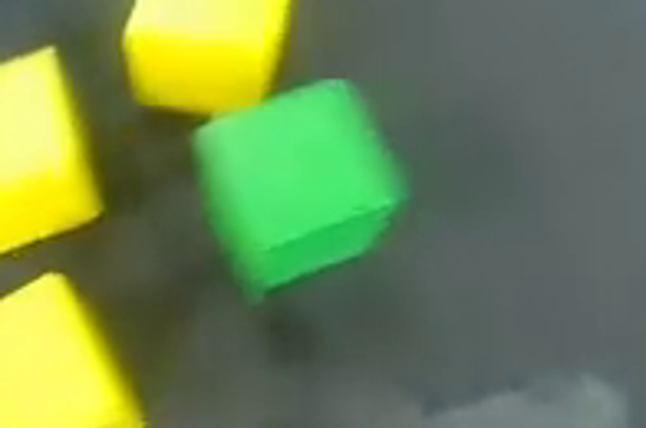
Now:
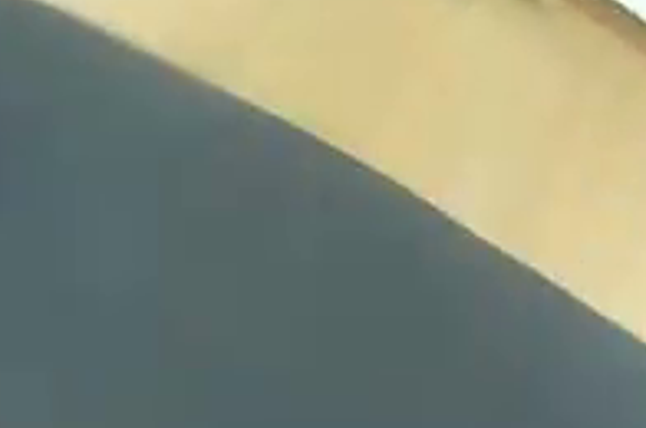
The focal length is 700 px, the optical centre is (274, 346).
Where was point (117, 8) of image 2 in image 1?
out of view
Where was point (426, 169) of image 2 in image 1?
hidden
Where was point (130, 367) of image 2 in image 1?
out of view
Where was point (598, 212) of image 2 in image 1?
out of view
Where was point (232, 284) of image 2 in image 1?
out of view
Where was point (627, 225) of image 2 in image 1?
out of view
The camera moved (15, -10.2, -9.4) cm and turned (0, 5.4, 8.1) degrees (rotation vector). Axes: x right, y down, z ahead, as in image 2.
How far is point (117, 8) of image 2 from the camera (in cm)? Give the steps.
In image 1: out of view, so can't triangulate
Depth ≈ 112.6 cm
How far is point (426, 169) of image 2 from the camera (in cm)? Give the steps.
In image 1: hidden, so can't triangulate
Depth ≈ 112.6 cm
